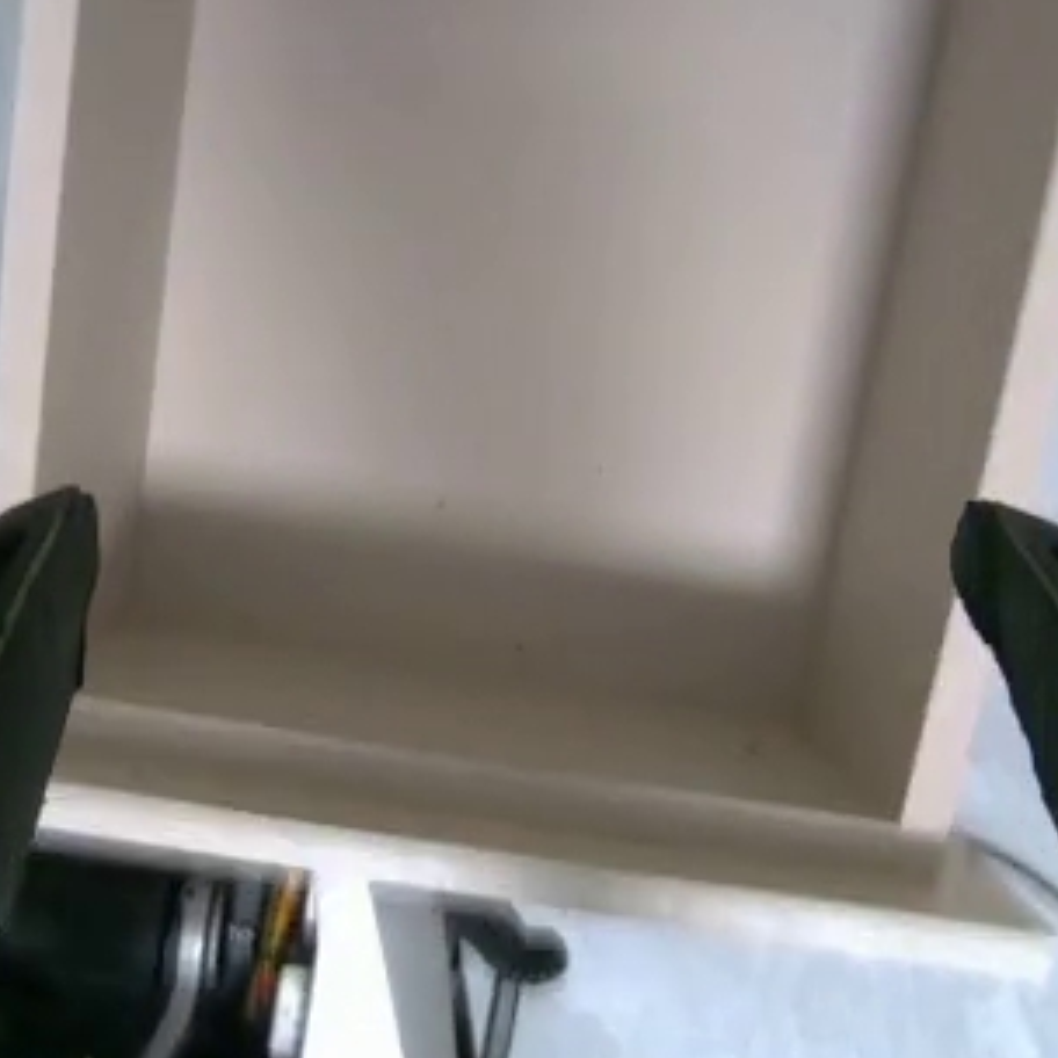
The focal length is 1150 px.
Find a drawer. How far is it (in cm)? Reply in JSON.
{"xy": [544, 266], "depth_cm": 51.7}
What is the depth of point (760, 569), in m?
0.532
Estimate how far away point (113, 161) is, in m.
0.421
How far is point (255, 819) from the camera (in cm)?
38.7
